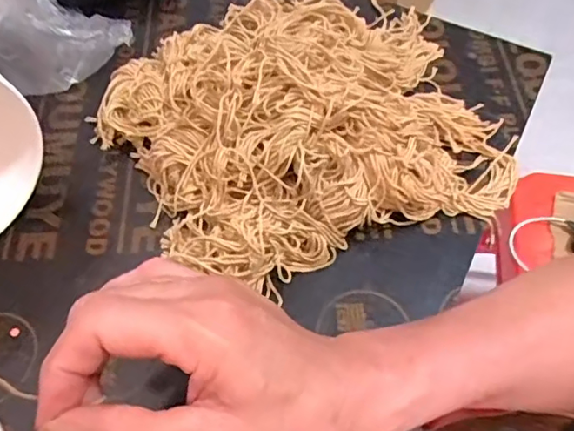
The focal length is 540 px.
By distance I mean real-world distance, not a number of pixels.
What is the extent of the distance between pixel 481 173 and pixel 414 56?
0.419 feet

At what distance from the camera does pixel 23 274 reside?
0.392m

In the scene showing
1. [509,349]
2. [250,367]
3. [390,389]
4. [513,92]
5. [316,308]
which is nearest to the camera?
[250,367]

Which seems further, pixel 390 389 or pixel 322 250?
pixel 322 250

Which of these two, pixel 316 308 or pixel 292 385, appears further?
pixel 316 308

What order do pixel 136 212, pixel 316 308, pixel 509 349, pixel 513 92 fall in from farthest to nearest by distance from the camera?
1. pixel 513 92
2. pixel 136 212
3. pixel 316 308
4. pixel 509 349

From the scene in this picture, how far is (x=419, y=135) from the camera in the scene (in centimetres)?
38.8

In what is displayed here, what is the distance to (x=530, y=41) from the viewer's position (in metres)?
2.185

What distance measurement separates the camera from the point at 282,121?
0.369m

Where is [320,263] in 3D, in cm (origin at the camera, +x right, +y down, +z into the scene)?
(2.4, 3.4, 38.2)

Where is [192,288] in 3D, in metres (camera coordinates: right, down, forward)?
(-0.042, 0.032, 0.243)

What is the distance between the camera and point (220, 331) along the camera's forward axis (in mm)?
222

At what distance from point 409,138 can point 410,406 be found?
7.62 inches

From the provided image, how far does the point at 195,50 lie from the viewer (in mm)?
435

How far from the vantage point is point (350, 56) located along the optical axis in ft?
1.375

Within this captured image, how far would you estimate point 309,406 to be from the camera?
0.779ft

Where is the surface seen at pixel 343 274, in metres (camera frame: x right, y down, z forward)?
(0.041, 0.042, 0.386)

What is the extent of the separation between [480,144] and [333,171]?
13.6cm

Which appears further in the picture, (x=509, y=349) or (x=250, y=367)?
(x=509, y=349)

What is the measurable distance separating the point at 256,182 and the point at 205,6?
0.852 ft

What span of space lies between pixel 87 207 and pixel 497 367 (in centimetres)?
30.9

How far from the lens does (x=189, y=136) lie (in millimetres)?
404

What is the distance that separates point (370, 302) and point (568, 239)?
51.6cm
